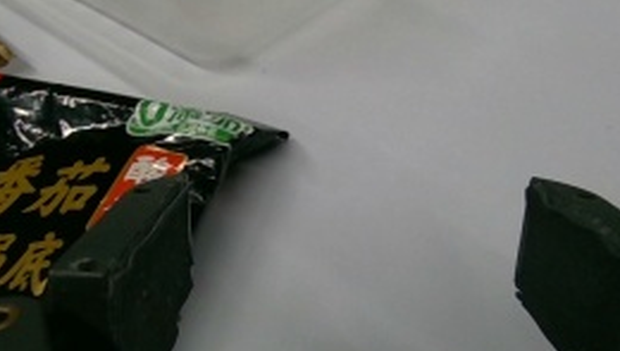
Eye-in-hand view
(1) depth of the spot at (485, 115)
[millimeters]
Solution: I'd estimate 208mm.
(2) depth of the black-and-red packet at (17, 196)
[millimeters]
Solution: I'd estimate 158mm.
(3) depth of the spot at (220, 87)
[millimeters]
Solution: I'd estimate 232mm.
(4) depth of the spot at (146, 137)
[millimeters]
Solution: I'd estimate 163mm.
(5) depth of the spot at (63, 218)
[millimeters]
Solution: I'd estimate 145mm.
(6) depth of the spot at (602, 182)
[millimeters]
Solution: I'd estimate 180mm.
